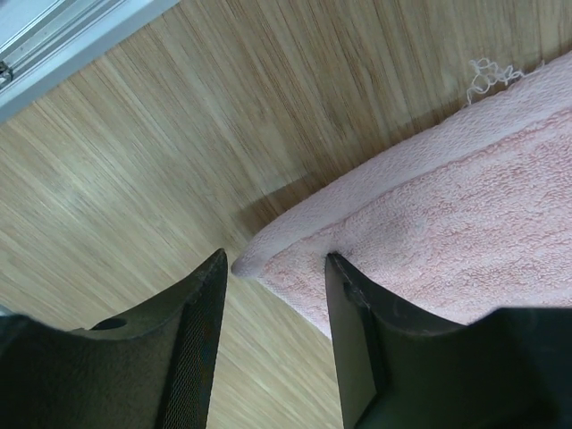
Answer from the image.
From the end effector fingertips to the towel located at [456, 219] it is 7 cm.
